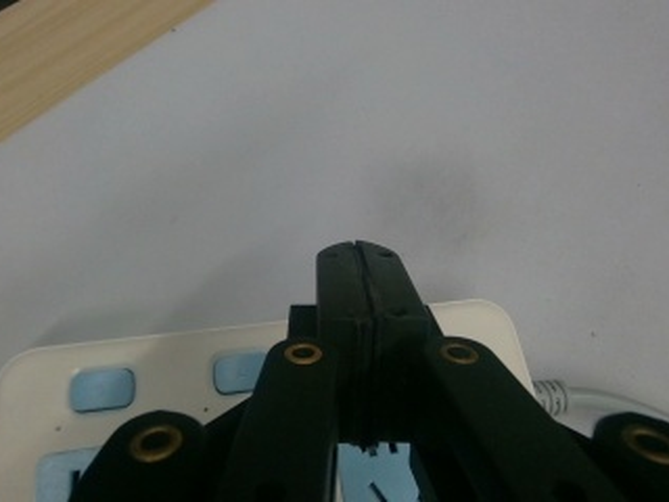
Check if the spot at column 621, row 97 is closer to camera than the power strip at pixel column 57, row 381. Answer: No
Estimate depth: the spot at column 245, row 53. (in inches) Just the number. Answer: 9
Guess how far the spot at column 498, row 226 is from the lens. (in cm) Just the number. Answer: 21
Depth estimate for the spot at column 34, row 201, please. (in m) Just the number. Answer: 0.18
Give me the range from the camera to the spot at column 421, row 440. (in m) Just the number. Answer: 0.08
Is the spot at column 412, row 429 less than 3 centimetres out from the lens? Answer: No
